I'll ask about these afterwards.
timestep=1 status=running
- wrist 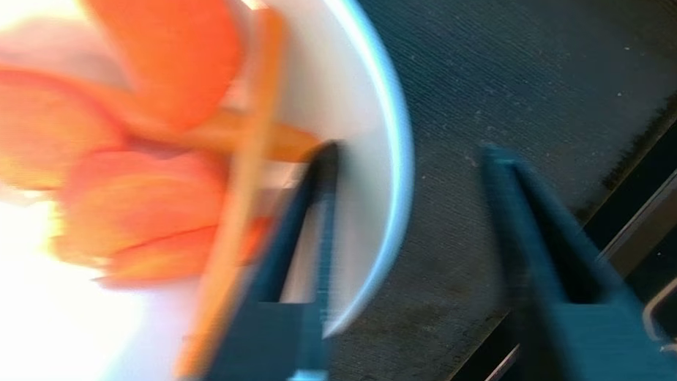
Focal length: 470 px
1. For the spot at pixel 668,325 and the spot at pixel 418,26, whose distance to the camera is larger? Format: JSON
{"value": "spot at pixel 668,325"}
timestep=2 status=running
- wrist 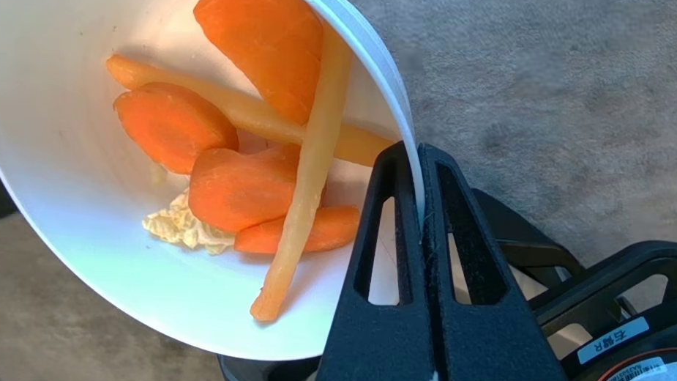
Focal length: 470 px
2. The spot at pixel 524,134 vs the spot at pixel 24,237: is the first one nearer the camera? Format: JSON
{"value": true}
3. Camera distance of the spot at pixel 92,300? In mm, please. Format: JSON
{"value_mm": 1001}
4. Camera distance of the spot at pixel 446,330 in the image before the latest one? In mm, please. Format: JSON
{"value_mm": 181}
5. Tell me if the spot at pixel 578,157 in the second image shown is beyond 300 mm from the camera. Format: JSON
{"value": true}
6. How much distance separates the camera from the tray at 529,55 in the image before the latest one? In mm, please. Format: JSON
{"value_mm": 130}
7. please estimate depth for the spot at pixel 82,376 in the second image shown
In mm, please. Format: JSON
{"value_mm": 1121}
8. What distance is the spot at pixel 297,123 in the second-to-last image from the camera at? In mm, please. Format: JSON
{"value_mm": 120}
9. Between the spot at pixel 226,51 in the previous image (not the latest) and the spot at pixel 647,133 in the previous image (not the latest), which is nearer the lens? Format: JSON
{"value": "spot at pixel 226,51 in the previous image (not the latest)"}
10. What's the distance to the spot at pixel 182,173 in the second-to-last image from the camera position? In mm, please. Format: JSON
{"value_mm": 116}
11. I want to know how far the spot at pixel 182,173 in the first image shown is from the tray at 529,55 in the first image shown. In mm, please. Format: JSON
{"value_mm": 100}
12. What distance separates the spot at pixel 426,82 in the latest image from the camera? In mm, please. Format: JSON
{"value_mm": 705}
